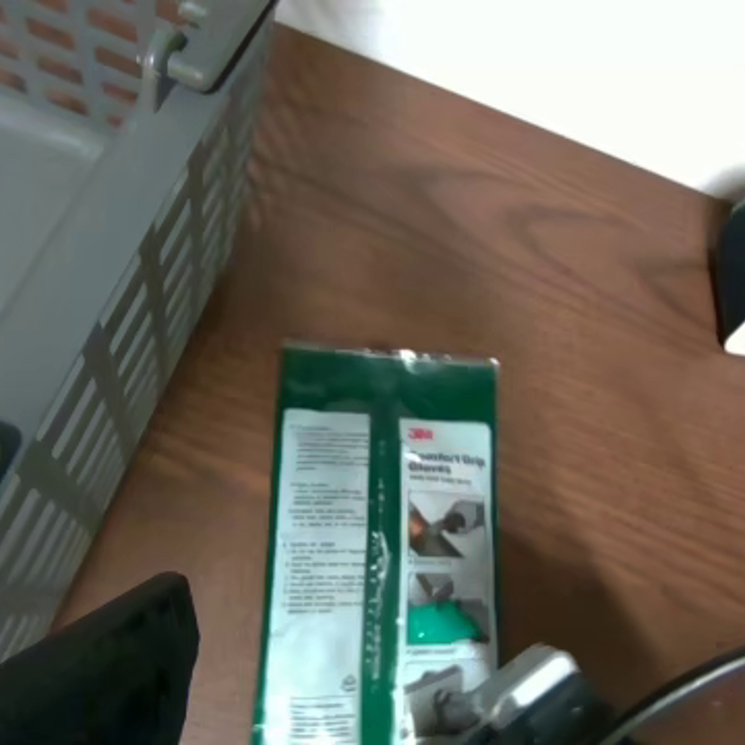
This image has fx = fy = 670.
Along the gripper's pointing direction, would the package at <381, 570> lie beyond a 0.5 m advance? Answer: No
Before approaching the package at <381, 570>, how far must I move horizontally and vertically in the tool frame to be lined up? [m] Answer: Move 0.055 m left and 0.208 m down.
